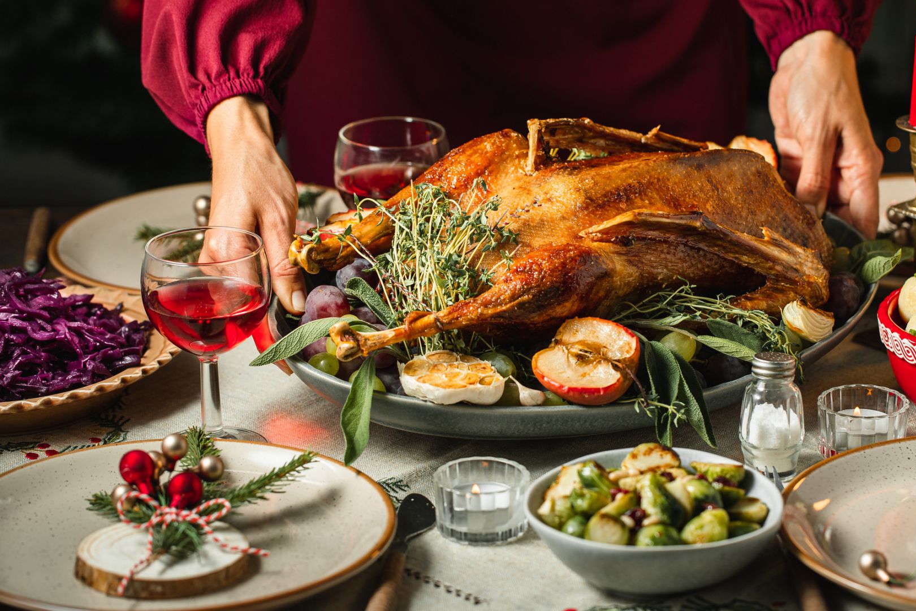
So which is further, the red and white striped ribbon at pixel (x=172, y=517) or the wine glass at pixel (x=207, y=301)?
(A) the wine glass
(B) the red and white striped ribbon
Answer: (A) the wine glass
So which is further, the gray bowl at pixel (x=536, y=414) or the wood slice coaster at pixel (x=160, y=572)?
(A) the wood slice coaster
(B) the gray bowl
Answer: (B) the gray bowl
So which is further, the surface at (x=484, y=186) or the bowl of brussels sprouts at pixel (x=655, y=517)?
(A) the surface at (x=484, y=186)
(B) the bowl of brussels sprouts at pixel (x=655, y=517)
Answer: (A) the surface at (x=484, y=186)
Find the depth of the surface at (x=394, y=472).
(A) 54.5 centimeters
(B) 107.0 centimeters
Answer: (B) 107.0 centimeters
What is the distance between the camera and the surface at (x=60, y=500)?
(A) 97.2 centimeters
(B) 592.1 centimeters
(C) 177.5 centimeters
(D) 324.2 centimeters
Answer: (A) 97.2 centimeters
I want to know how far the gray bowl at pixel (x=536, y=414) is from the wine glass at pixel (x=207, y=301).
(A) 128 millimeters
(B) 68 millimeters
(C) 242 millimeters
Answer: (C) 242 millimeters
